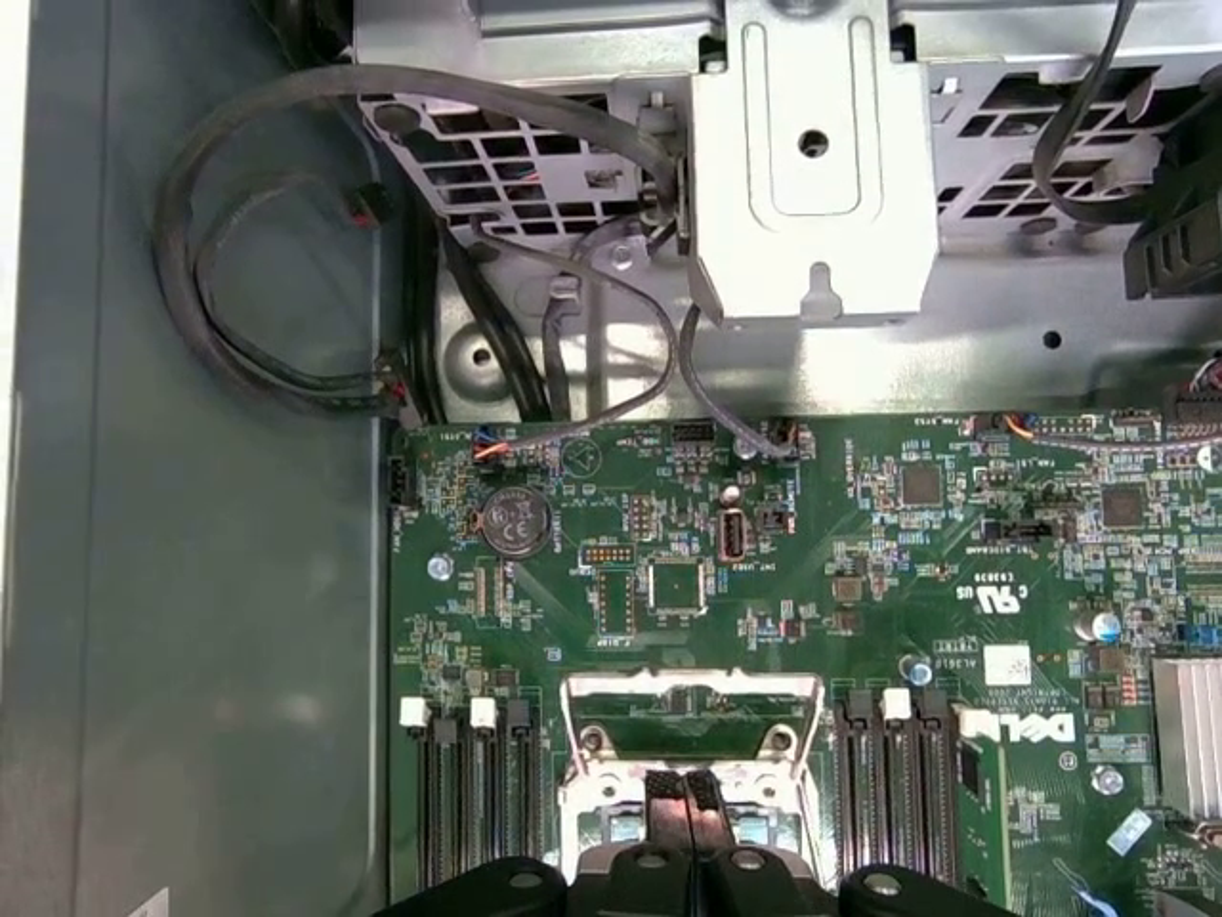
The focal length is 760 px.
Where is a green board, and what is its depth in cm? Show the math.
Pixel: (948, 543)
Edges: (392, 665), (1148, 665)
Apparent span = 1148 − 392 = 756 px
Actual span ≈ 22.4 cm
Depth = focal length × actual span / apparent span = 760 × 22.4 / 756 = 22.5 cm
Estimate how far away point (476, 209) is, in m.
0.22
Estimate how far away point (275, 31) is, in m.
0.17
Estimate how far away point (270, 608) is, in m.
0.17
